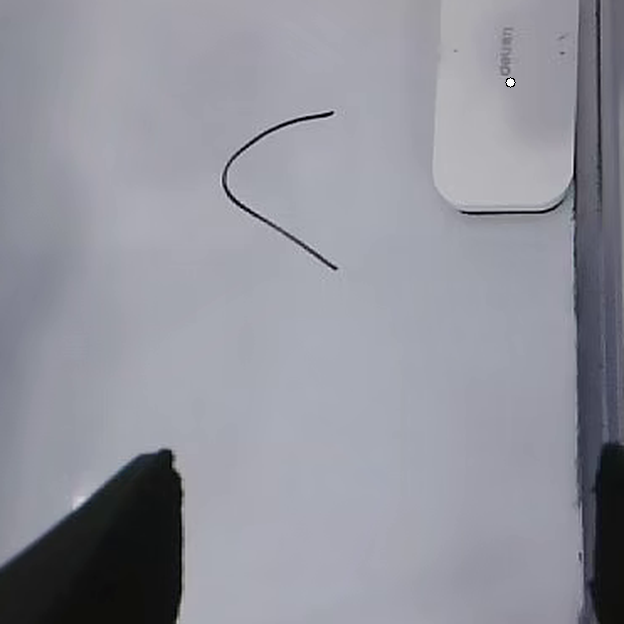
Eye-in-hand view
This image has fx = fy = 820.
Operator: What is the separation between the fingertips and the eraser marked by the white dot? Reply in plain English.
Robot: Distance from the fingertips to the eraser marked by the white dot: 287 millimeters.
